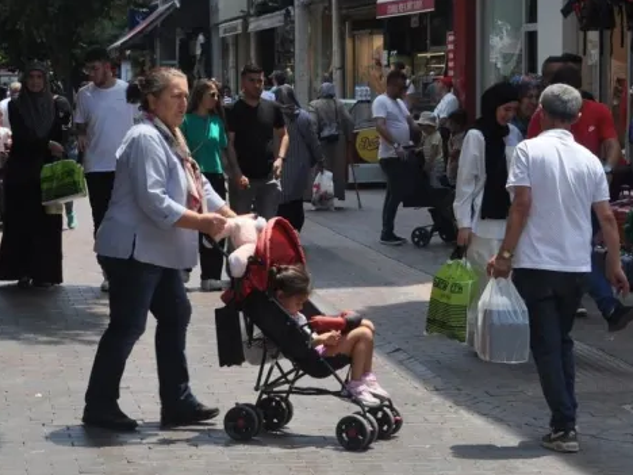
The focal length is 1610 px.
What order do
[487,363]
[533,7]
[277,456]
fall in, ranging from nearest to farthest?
[277,456] → [487,363] → [533,7]

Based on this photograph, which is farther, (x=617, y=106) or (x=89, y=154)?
(x=617, y=106)

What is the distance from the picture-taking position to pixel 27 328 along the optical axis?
37.1 ft

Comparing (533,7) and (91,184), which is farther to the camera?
(533,7)

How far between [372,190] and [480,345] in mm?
15438

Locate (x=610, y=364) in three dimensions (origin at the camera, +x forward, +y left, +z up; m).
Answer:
(9.92, -1.83, -0.79)

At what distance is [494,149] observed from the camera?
979 cm

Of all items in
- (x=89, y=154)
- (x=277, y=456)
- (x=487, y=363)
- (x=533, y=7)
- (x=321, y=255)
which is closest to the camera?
(x=277, y=456)

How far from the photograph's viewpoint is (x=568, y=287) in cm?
764

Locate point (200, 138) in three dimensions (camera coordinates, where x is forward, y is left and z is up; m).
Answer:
(12.79, 0.92, 0.78)

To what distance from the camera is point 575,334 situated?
35.9 ft

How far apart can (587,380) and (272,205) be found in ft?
15.7

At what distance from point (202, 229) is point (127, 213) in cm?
41

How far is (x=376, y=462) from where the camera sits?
739cm

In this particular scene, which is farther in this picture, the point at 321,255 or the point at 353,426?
the point at 321,255

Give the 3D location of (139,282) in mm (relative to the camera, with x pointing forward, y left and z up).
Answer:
(7791, 850, -215)

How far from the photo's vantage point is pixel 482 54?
22722 mm

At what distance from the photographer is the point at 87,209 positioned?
868 inches

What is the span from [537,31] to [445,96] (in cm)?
146

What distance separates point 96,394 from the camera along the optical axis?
7.93 metres

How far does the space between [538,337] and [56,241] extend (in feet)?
21.4

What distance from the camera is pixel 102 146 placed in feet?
41.1

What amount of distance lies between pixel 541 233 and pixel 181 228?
171cm
